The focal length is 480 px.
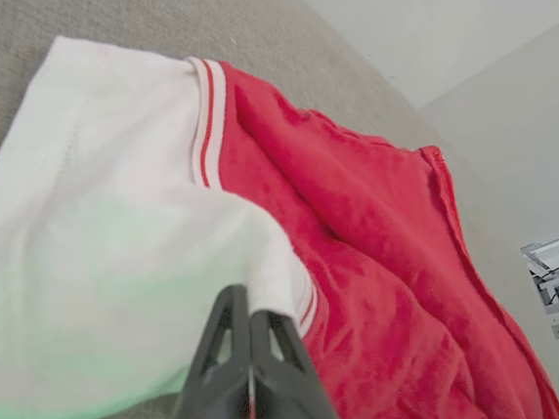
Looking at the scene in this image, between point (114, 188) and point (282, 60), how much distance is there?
18.5 centimetres

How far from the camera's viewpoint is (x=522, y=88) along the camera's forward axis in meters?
0.86

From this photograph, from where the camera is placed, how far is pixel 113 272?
0.415 feet

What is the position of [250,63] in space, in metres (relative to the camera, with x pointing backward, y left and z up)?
(-0.260, 0.016, 0.077)

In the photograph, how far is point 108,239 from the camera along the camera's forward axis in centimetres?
12.8

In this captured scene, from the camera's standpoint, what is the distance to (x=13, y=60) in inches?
6.00

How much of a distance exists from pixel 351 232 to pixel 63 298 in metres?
0.15

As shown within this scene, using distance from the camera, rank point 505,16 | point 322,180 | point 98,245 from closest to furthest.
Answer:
1. point 98,245
2. point 322,180
3. point 505,16

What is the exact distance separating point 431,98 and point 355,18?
0.24 metres

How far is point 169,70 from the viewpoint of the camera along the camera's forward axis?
0.17 metres

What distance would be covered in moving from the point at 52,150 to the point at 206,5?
14.8cm

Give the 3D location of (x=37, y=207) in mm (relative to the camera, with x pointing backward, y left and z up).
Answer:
(-128, 66, 0)

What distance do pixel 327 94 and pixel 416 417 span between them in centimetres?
19.9

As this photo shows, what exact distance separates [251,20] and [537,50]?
2.211 feet

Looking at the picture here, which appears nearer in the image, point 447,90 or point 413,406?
point 413,406

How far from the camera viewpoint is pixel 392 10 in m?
0.65

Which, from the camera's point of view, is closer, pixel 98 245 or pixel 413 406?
pixel 98 245

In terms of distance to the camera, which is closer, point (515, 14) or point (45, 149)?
point (45, 149)

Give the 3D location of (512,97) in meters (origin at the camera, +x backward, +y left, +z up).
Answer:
(-0.879, -0.407, 0.197)

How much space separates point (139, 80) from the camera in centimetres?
16.2

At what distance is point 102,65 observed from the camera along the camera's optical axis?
0.505 feet

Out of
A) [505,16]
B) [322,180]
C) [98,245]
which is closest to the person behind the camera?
[98,245]

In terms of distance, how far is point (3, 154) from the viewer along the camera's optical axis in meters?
0.14
